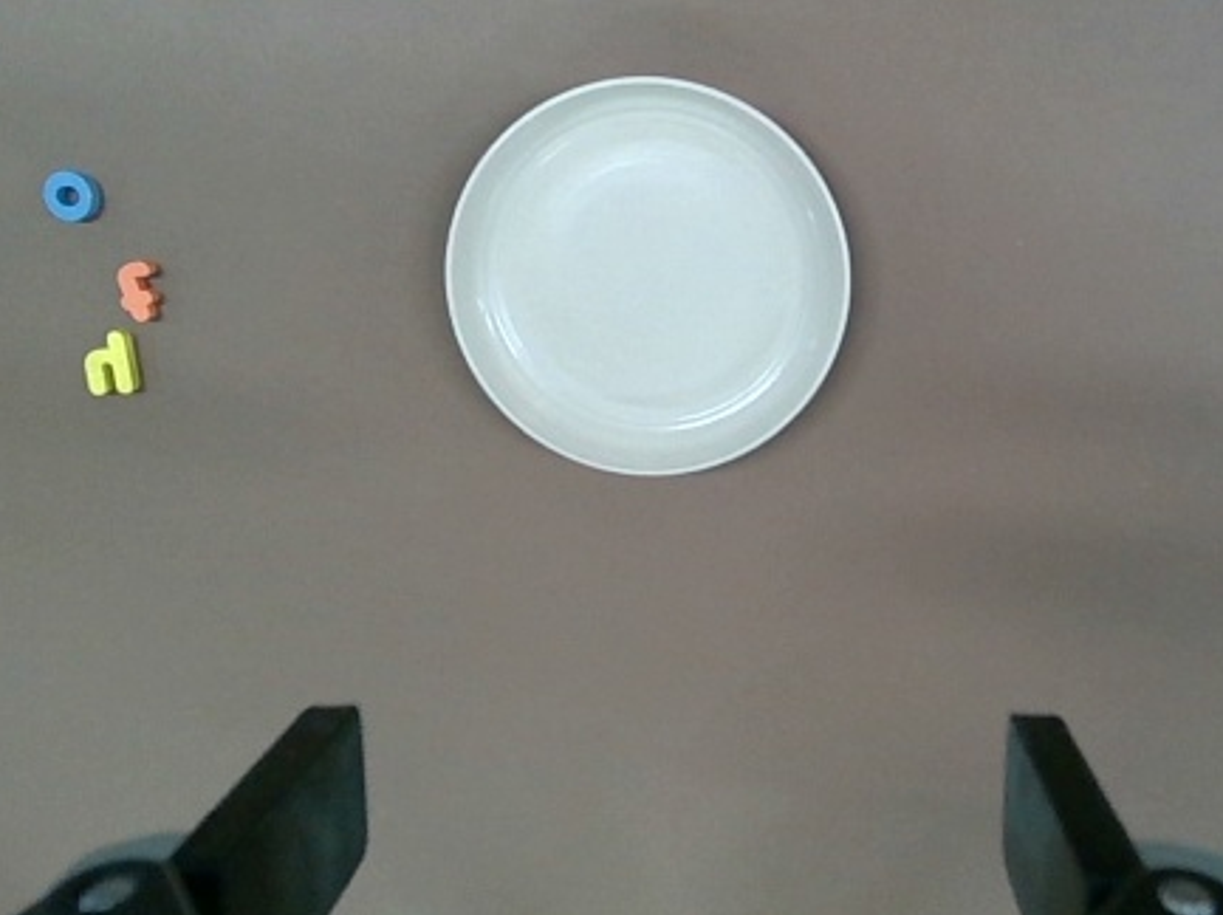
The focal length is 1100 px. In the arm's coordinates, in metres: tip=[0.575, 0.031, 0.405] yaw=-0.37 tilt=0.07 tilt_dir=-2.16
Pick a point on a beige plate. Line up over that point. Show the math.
Beige plate: pixel (648, 278)
Going straight down, the gripper lands at: (750, 310)
Error right in the image ≈ -0.052 m
Error up in the image ≈ 0.017 m
Image right, in the arm's axes = (cos(yaw), sin(yaw)) = (cos(-0.37), sin(-0.37)) = (0.932, -0.362)
Image up, in the arm's axes = (-sin(yaw), cos(yaw)) = (0.362, 0.932)
Move = error right × image right + error up × image up = -0.052 × (0.932, -0.362) + 0.017 × (0.362, 0.932) = (-0.042, 0.035) m
New position = tip + move = (0.575, 0.031) + (-0.042, 0.035) = (0.533, 0.066) m
Distance to move = √((-0.042)² + 0.035²) = 0.055 m
Lined up to begin with (within 0.02 m)? 0.055 ≥ 0.02, so no
